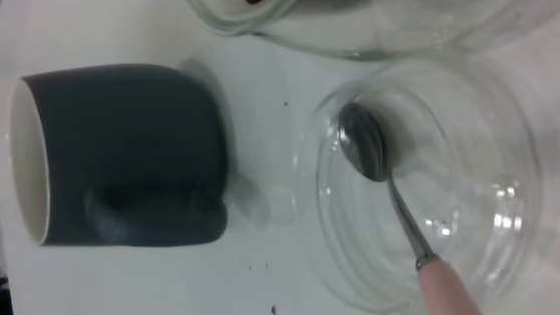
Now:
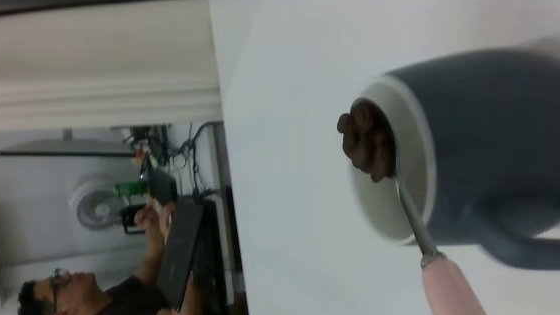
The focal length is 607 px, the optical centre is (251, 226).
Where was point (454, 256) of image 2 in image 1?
[157, 282]
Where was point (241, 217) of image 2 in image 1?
[14, 292]
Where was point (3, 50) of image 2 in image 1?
out of view
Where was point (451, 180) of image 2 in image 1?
[68, 169]
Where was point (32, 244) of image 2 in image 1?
out of view
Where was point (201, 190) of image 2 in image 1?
out of view
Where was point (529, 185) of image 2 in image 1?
[150, 178]
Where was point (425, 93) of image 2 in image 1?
[48, 94]
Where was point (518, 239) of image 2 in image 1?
[128, 220]
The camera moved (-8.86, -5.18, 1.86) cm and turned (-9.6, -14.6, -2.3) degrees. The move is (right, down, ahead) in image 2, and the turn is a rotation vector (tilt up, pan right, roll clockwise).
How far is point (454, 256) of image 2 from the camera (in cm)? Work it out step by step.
Match in image 1: (157, 282)
Lens distortion: small
With the camera's turn undone = (157, 282) rotated by (9.6, 14.6, 2.3) degrees = (313, 179)
Disparity in x = 313 − 454 = -141 px
Pixels from centre = 313 − 251 = 62 px
Depth = (focal length × move right − pixels from centre × move ahead) / disparity = (607 × (-8.86) − 62 × 1.86) / (-141) = (-5378.02 − 115.32) / (-141) = -5493.34 / (-141) = 39.0 cm
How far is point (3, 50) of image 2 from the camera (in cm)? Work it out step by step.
Match in image 1: out of view, so can't triangulate
Depth by eye ≈ 81.9 cm
